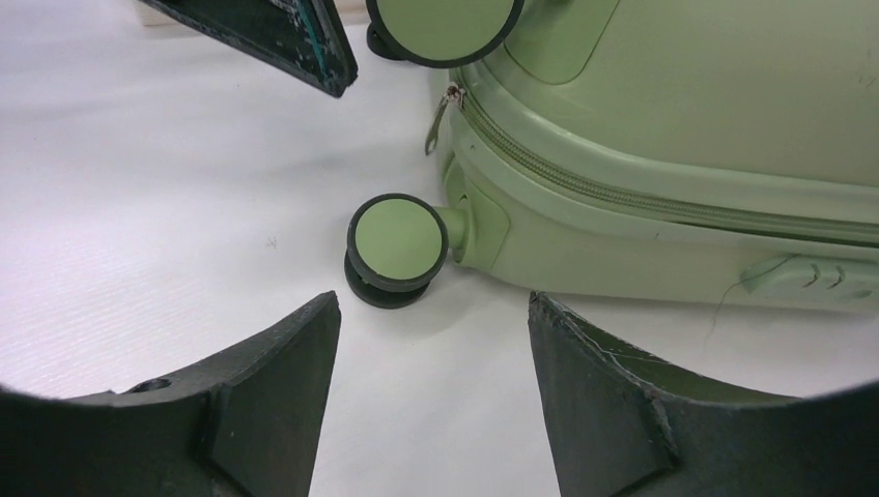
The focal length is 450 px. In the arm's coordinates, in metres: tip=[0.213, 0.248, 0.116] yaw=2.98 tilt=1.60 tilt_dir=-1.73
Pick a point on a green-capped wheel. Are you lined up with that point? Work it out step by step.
Green-capped wheel: at (398, 235)
Spot straight below the gripper: (386, 417)
Gap right in the image ≈ -0.006 m, after correcting for the viewing angle (in raw pixels, the point is right of the landing spot)
Gap up in the image ≈ 0.076 m
Image right, in the arm's axes = (cos(yaw), sin(yaw)) = (cos(2.98), sin(2.98)) = (-0.987, 0.161)
Image up, in the arm's axes = (-sin(yaw), cos(yaw)) = (-0.161, -0.987)
Move = gap right · image right + gap up · image up = -0.006 · (-0.987, 0.161) + 0.076 · (-0.161, -0.987) = (-0.006, -0.076) m
New position = tip + move = (0.213, 0.248) + (-0.006, -0.076) = (0.207, 0.172) m
Distance to move = √((-0.006)² + (-0.076)²) = 0.076 m
Lined up (within 0.02 m)? 0.076 ≥ 0.02, so no
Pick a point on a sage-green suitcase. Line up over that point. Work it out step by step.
Sage-green suitcase: at (654, 134)
Spot straight below the gripper: (386, 417)
Gap right in the image ≈ 0.081 m
Gap up in the image ≈ 0.064 m
Image right, in the arm's axes = (cos(yaw), sin(yaw)) = (cos(2.98), sin(2.98)) = (-0.987, 0.161)
Image up, in the arm's axes = (-sin(yaw), cos(yaw)) = (-0.161, -0.987)
Move = gap right · image right + gap up · image up = 0.081 · (-0.987, 0.161) + 0.064 · (-0.161, -0.987) = (-0.090, -0.050) m
New position = tip + move = (0.213, 0.248) + (-0.090, -0.050) = (0.123, 0.198) m
Distance to move = √((-0.090)² + (-0.050)²) = 0.103 m
Lined up before moving (within 0.02 m)? 0.103 ≥ 0.02, so no
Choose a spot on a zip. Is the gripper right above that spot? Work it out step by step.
Zip: at (789, 227)
Spot straight below the gripper: (386, 417)
Gap right in the image ≈ 0.173 m
Gap up in the image ≈ 0.061 m
Image right, in the arm's axes = (cos(yaw), sin(yaw)) = (cos(2.98), sin(2.98)) = (-0.987, 0.161)
Image up, in the arm's axes = (-sin(yaw), cos(yaw)) = (-0.161, -0.987)
Move = gap right · image right + gap up · image up = 0.173 · (-0.987, 0.161) + 0.061 · (-0.161, -0.987) = (-0.181, -0.032) m
New position = tip + move = (0.213, 0.248) + (-0.181, -0.032) = (0.032, 0.216) m
Distance to move = √((-0.181)² + (-0.032)²) = 0.184 m
Lined up (within 0.02 m)? 0.184 ≥ 0.02, so no
